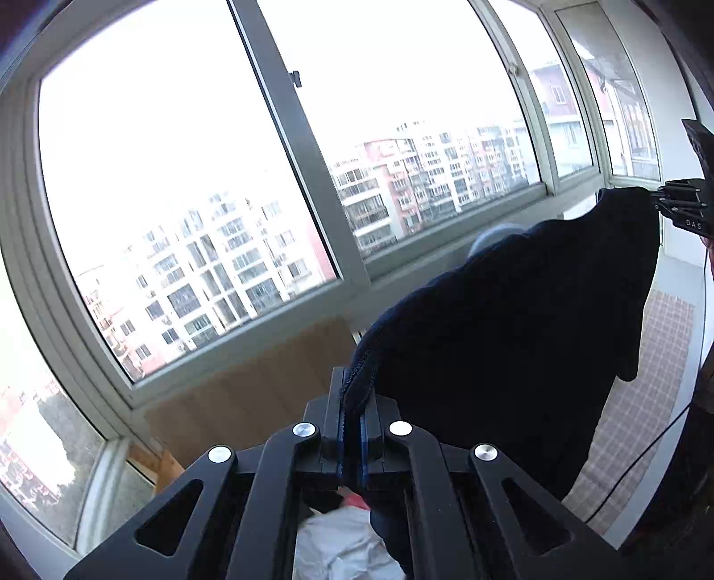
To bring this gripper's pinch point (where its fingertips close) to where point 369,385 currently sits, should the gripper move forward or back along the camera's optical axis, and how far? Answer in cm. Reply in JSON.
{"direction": "back", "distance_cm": 4.1}

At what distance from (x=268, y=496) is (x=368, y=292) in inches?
24.08

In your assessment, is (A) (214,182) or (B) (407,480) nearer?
(B) (407,480)

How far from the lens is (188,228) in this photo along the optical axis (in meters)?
0.491

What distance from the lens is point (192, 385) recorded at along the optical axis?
538 mm

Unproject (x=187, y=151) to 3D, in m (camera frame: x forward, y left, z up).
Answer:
(0.432, 0.346, 0.311)

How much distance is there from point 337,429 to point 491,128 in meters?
0.969

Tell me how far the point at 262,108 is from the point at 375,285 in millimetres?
488

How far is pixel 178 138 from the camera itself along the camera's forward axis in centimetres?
41.3

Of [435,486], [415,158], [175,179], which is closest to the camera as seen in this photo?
[435,486]

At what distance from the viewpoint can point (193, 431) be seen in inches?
21.33

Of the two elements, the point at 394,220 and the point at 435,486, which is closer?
the point at 435,486

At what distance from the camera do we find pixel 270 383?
588 mm

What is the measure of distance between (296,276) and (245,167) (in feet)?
0.889

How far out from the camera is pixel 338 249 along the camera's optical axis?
1.918 feet

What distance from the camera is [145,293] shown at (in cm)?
49.2

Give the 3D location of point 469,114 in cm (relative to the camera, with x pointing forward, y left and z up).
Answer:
(63.9, -35.4, 56.8)

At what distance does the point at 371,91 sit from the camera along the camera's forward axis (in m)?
0.528

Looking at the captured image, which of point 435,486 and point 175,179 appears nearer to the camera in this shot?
point 435,486

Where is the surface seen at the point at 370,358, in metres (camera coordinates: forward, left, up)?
(0.093, -0.006, -0.020)

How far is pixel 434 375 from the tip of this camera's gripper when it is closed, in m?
0.040

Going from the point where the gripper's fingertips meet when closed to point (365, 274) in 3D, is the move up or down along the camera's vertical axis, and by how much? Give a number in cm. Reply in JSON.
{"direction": "up", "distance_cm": 9.7}

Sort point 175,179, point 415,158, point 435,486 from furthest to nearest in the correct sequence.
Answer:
1. point 415,158
2. point 175,179
3. point 435,486

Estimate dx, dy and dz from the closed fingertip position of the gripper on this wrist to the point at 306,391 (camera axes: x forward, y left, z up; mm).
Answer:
(486, 110, -179)

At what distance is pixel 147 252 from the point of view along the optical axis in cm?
46.8

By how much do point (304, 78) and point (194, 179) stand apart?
0.333m

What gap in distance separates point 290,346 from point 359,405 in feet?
1.748
